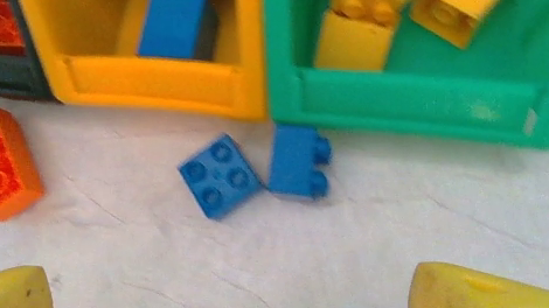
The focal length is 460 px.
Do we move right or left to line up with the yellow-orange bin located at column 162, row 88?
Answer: Should be left.
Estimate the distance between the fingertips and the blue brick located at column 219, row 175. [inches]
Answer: Approximately 5.3 in.
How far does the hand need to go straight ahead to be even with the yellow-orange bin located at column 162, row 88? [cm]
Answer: Approximately 14.2 cm.
